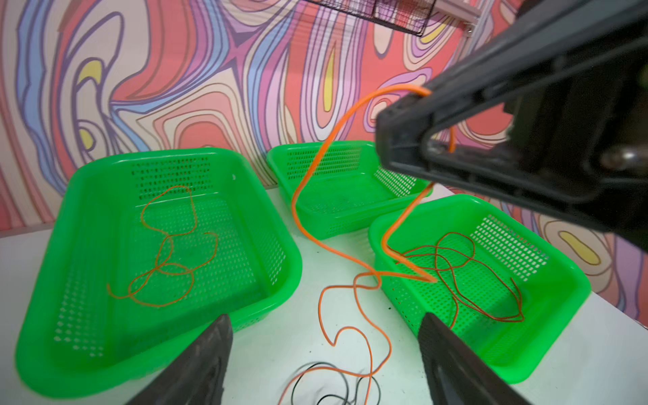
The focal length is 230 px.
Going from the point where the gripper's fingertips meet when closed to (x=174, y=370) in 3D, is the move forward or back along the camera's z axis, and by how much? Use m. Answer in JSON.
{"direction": "back", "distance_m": 0.027}

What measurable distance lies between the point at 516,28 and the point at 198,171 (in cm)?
53.5

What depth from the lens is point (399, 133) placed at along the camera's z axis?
0.074m

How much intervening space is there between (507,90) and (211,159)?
1.720 ft

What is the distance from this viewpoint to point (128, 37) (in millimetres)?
350

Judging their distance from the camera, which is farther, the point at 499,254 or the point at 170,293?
the point at 499,254

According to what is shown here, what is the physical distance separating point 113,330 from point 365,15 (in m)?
0.679

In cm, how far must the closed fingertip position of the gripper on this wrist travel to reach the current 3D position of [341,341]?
28.8

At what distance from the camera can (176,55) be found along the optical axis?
0.390 meters

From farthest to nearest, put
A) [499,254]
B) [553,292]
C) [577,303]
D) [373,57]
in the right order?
[373,57], [499,254], [553,292], [577,303]

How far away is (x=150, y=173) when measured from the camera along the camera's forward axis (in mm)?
441

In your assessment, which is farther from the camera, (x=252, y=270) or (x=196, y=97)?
(x=196, y=97)

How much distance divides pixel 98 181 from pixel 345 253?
0.452m

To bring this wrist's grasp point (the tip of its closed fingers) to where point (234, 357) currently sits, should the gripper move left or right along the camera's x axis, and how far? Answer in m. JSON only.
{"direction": "left", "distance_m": 0.120}

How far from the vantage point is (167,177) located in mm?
459

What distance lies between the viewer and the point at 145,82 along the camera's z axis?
38.7 cm

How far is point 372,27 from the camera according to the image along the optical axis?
0.549 meters

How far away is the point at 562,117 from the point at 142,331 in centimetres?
43.1

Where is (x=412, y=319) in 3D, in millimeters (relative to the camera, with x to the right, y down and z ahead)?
(136, 178, 356)

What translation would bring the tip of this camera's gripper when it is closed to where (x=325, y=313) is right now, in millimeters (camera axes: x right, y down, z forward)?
(-1, 123, 274)

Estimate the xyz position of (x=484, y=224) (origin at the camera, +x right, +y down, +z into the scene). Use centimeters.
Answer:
(38.6, 6.0, 55.1)

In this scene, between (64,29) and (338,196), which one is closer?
(64,29)

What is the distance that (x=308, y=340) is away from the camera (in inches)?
13.07

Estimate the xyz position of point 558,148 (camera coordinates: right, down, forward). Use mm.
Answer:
(80, -16, 78)

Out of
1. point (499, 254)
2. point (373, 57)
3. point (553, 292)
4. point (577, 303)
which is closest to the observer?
point (577, 303)

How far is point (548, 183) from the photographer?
76 millimetres
